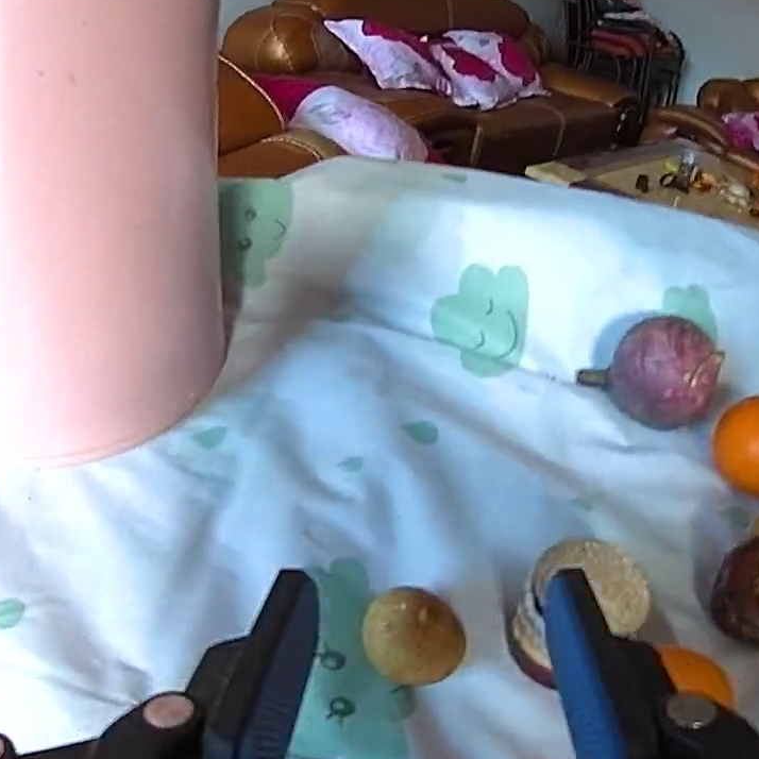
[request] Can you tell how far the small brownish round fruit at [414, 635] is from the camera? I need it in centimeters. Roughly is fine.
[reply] 15
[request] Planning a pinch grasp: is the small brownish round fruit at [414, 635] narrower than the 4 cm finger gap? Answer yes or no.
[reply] yes
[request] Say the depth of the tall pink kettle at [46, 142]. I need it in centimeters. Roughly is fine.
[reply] 15
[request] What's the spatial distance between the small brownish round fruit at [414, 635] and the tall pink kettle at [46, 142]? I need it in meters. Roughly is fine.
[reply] 0.17
